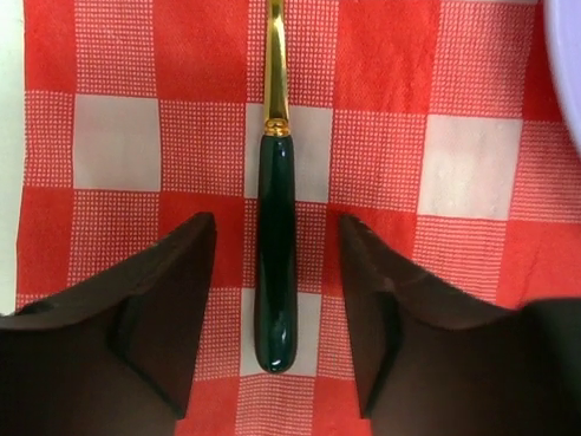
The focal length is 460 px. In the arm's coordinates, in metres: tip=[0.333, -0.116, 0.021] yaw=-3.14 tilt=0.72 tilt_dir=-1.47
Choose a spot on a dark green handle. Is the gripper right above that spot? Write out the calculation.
Dark green handle: pixel (275, 228)
Spot straight below the gripper: (282, 221)
Gap right in the image ≈ -0.001 m
Gap up in the image ≈ -0.002 m
Image right, in the arm's axes = (cos(yaw), sin(yaw)) = (cos(-3.14), sin(-3.14)) = (-1.000, -0.002)
Image up, in the arm's axes = (-sin(yaw), cos(yaw)) = (0.002, -1.000)
Move = gap right × image right + gap up × image up = -0.001 × (-1.000, -0.002) + (-0.002) × (0.002, -1.000) = (0.001, 0.002) m
New position = tip + move = (0.333, -0.116) + (0.001, 0.002) = (0.334, -0.114) m
Distance to move = √(0.001² + 0.002²) = 0.002 m
Lined up (within 0.02 m)? 0.002 < 0.02, so yes
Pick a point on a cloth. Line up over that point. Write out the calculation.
Cloth: pixel (430, 129)
Spot straight below the gripper: (282, 221)
Gap right in the image ≈ 0.047 m
Gap up in the image ≈ 0.029 m
Image right, in the arm's axes = (cos(yaw), sin(yaw)) = (cos(-3.14), sin(-3.14)) = (-1.000, -0.002)
Image up, in the arm's axes = (-sin(yaw), cos(yaw)) = (0.002, -1.000)
Move = gap right × image right + gap up × image up = 0.047 × (-1.000, -0.002) + 0.029 × (0.002, -1.000) = (-0.047, -0.029) m
New position = tip + move = (0.333, -0.116) + (-0.047, -0.029) = (0.286, -0.145) m
Distance to move = √((-0.047)² + (-0.029)²) = 0.055 m
Lined up to begin with (within 0.02 m)? 0.055 ≥ 0.02, so no
